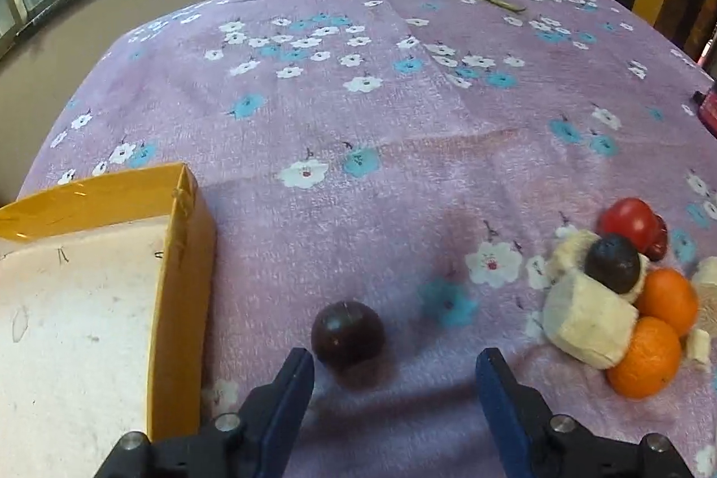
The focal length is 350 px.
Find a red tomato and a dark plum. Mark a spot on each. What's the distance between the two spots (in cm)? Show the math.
Red tomato: at (630, 219), depth ≈ 13.8 cm
Dark plum: at (348, 336), depth ≈ 12.1 cm
Offset across the image ≈ 13.9 cm
Depth offset = 13.8 - 12.1 = 1.7 cm
Distance = √(offset across the image² + depth offset²) = √(13.9² + 1.7²) = 14.0 cm
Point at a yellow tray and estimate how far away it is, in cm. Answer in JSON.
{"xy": [196, 237], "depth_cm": 13.3}
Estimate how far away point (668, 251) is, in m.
0.157
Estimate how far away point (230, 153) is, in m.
0.187
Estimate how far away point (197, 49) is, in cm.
25.2
